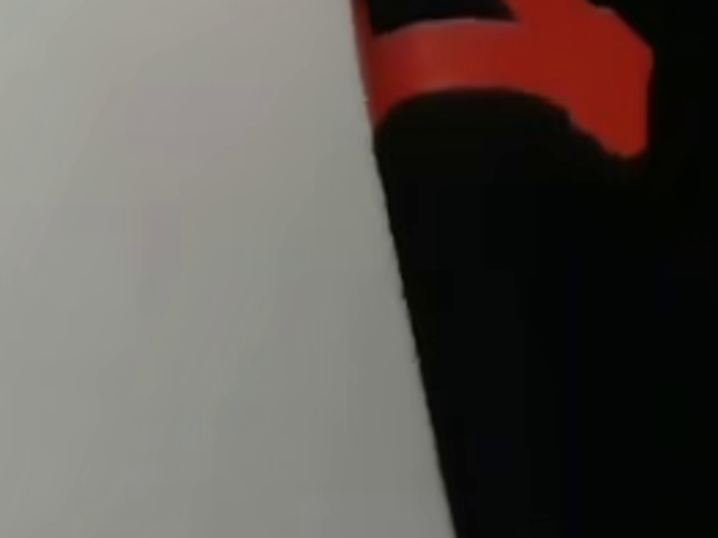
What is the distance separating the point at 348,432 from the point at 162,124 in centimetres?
6.7

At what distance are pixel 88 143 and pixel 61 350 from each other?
39mm

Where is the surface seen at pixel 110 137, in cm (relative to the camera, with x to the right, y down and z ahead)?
(-4.6, -2.4, 31.7)

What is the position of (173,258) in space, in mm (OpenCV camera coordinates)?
(-35, -2, 314)

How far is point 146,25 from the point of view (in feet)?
1.04

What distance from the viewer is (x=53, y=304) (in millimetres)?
316

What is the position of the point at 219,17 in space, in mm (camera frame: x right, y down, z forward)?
(-26, -46, 316)

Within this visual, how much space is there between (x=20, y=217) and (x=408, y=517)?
92 mm

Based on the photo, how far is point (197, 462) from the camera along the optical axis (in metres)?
0.31

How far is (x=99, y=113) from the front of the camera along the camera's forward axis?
1.041 ft

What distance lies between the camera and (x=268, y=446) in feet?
1.02

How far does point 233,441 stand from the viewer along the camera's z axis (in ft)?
1.02

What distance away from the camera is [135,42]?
317 millimetres

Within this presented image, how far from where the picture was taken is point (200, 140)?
315 mm

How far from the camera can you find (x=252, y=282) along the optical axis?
31.3 cm
